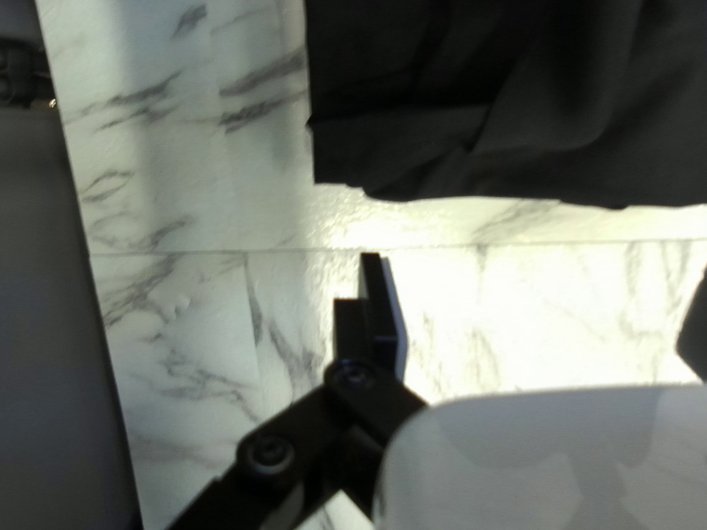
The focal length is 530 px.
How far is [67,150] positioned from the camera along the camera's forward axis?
1.467 ft

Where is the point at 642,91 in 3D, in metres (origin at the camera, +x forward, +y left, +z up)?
(0.297, -0.154, 0.093)

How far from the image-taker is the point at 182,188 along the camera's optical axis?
40.7 centimetres

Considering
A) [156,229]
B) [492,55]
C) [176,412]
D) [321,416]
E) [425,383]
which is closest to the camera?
[321,416]

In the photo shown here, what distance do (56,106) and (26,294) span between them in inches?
6.44

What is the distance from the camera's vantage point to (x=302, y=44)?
1.157 ft

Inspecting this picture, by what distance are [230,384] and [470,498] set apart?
39.5 centimetres

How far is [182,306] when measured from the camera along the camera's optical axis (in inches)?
17.03

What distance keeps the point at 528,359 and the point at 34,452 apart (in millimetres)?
405

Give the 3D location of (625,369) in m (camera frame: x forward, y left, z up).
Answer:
(0.335, -0.165, -0.064)

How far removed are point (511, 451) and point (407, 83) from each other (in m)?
0.285

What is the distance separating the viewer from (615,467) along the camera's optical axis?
0.223 ft

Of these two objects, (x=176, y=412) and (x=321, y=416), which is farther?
(x=176, y=412)

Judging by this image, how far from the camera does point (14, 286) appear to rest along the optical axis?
0.417 m

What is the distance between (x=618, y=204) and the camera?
1.022ft

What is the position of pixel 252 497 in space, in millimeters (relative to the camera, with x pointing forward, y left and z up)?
(86, 17, -39)

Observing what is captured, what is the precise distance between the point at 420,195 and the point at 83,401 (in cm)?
37.1

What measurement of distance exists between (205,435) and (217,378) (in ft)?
0.195

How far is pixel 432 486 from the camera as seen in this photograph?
66mm

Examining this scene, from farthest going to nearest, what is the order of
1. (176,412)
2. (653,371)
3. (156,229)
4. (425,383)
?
1. (176,412)
2. (156,229)
3. (425,383)
4. (653,371)

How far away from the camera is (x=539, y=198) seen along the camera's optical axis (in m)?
0.323

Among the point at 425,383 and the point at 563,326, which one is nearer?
the point at 563,326

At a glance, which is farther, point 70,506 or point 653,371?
point 70,506
